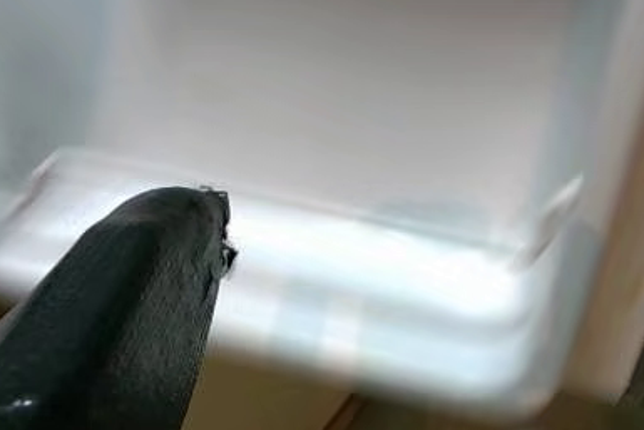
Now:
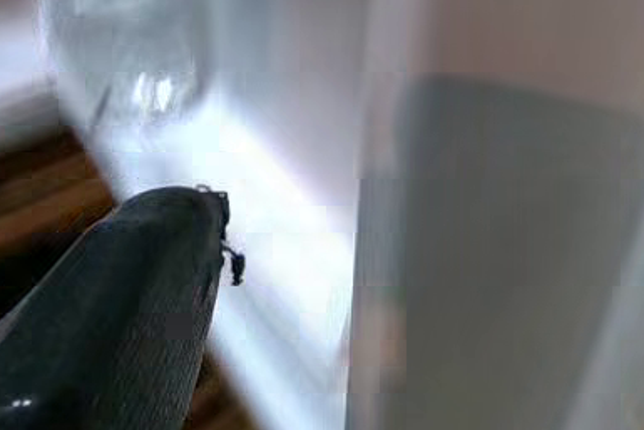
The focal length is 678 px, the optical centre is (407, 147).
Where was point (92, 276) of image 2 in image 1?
on the gripper
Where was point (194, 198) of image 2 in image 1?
on the gripper
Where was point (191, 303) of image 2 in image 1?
on the gripper
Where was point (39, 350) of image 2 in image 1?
on the gripper
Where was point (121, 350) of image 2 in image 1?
on the gripper
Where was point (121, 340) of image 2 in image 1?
on the gripper
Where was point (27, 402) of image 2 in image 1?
on the gripper
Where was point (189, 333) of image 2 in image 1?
on the gripper
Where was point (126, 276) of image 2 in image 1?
on the gripper
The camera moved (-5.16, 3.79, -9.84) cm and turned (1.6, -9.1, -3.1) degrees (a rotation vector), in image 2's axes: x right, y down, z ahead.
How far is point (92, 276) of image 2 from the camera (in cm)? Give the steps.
In image 1: it moves with the camera, so can't triangulate
Depth by eye ~ 7.0 cm
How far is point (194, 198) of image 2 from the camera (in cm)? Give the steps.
In image 1: it moves with the camera, so can't triangulate
Depth by eye ~ 8.4 cm
